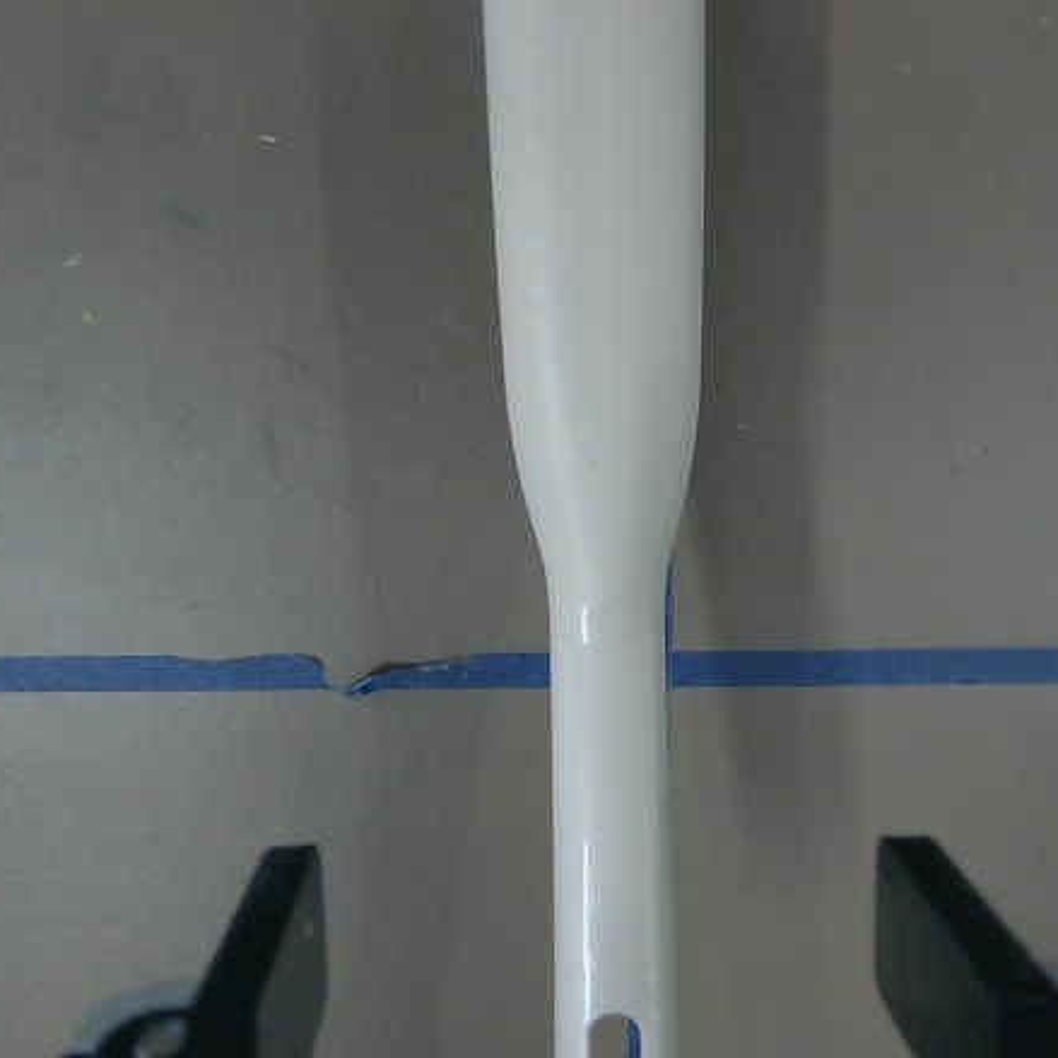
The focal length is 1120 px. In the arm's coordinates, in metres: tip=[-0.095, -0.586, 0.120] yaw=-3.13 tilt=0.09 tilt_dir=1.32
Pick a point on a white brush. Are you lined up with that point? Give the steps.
White brush: pixel (594, 381)
Where the gripper would land: (582, 727)
Error right in the picture ~ 0.004 m
Error up in the picture ~ 0.066 m
Picture right, in the arm's axes = (cos(yaw), sin(yaw)) = (cos(-3.13), sin(-3.13)) = (-1.000, -0.012)
Picture up, in the arm's axes = (-sin(yaw), cos(yaw)) = (0.012, -1.000)
Move = error right * picture right + error up * picture up = 0.004 * (-1.000, -0.012) + 0.066 * (0.012, -1.000) = (-0.003, -0.066) m
New position = tip + move = (-0.095, -0.586) + (-0.003, -0.066) = (-0.098, -0.652) m
Length of the move = sqrt((-0.003)**2 + (-0.066)**2) = 0.066 m
Lined up (within 0.02 m)? 0.066 >= 0.02, so no
